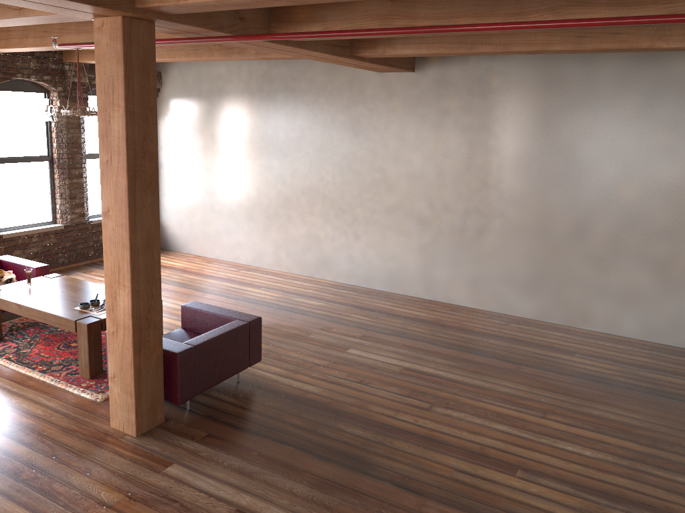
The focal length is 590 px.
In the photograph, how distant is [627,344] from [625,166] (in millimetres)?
2047

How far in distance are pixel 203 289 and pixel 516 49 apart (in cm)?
523

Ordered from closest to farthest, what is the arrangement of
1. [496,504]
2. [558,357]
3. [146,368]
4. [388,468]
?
[496,504] < [388,468] < [146,368] < [558,357]

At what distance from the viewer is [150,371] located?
457 centimetres

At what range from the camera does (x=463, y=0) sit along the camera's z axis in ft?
14.0

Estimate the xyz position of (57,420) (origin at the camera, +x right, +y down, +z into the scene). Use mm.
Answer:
(-2282, 1533, 4740)

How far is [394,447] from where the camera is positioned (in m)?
4.51

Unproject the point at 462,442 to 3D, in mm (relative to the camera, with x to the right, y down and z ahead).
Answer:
(936, 1666, 4620)

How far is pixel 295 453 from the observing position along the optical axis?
440 cm

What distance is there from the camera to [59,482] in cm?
396

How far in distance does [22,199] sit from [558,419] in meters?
7.76

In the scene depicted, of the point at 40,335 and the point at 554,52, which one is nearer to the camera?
the point at 554,52

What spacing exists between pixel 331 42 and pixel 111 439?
163 inches

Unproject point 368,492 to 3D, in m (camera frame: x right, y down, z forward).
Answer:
(0.17, 1.76, 3.96)

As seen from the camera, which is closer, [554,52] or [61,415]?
[61,415]

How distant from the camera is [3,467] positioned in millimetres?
4104

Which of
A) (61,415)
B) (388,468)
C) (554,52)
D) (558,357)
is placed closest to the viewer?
(388,468)

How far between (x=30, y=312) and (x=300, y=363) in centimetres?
268

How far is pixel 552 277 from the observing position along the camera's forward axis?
291 inches

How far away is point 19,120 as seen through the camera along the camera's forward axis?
8528 mm

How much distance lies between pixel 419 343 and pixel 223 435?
273 centimetres

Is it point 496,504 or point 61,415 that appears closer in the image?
point 496,504

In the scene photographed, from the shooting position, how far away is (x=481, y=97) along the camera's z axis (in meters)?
7.50
